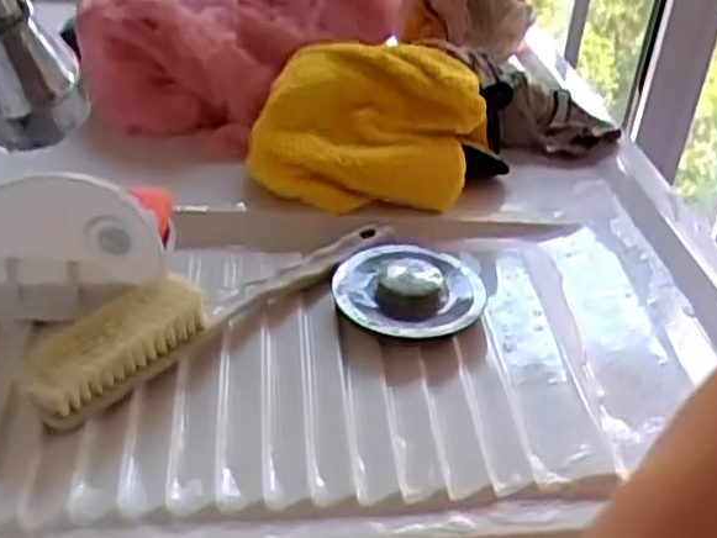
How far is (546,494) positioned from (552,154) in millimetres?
320

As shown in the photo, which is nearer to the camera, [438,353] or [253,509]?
[253,509]

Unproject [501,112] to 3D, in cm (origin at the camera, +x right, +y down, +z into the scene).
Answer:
(10.1, -11.0, 61.4)

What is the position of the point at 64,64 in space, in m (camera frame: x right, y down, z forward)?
(-0.106, -0.074, 0.317)

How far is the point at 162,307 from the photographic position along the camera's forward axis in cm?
41.8

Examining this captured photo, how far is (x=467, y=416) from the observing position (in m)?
0.418

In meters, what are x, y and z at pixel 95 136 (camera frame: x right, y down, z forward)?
(-0.175, -0.089, 0.587)

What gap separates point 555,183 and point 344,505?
0.311 meters

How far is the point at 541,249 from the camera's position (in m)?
0.526

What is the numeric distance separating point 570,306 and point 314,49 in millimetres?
231

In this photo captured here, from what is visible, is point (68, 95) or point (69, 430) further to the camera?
point (69, 430)

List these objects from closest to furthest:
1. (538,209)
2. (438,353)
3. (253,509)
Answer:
(253,509), (438,353), (538,209)

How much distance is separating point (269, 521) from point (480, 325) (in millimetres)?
156

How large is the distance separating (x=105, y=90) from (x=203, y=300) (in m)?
0.268

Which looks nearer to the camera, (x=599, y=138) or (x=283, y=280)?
(x=283, y=280)

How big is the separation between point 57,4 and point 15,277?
2.060 ft

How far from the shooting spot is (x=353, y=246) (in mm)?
515

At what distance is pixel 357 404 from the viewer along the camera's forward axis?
0.453 m

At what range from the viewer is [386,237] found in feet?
1.686

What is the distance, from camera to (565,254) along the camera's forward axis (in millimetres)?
537

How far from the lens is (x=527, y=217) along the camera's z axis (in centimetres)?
56.8

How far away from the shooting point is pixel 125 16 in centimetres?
62.1

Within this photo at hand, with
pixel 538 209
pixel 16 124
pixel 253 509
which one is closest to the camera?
pixel 16 124
